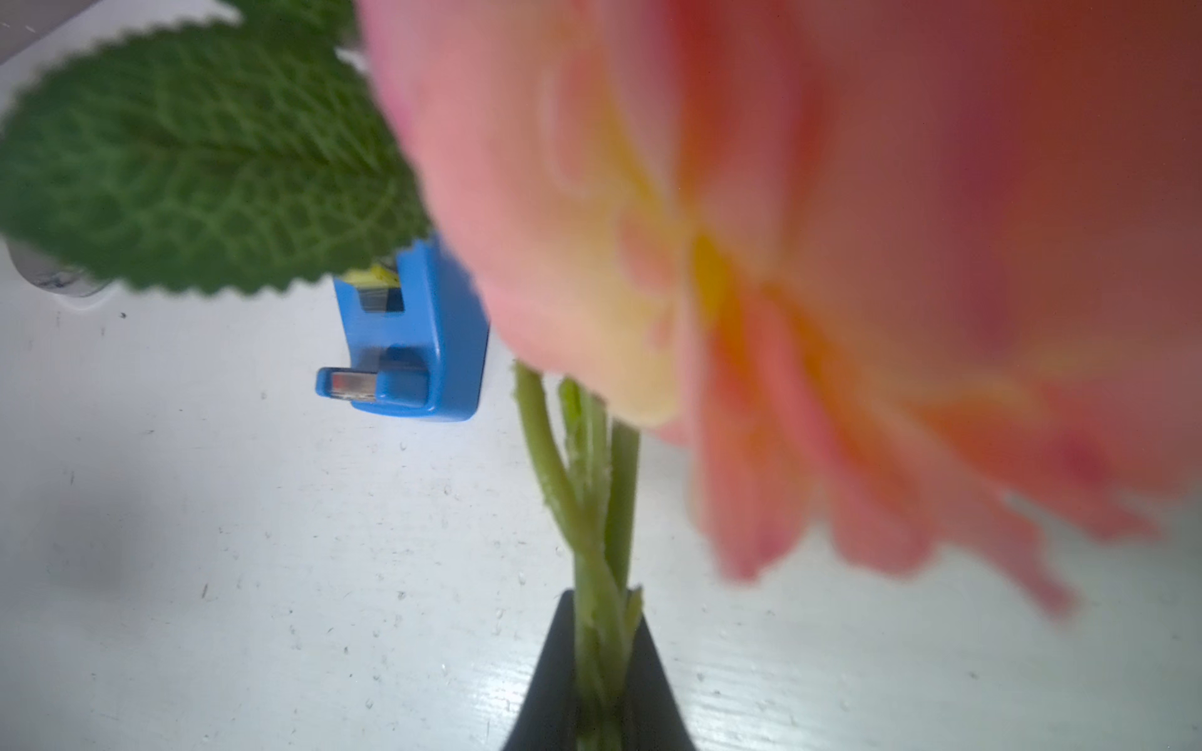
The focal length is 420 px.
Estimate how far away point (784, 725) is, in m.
0.139
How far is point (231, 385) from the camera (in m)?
0.246
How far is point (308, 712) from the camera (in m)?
0.204
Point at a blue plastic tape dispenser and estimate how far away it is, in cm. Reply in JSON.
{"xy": [415, 324], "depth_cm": 16.5}
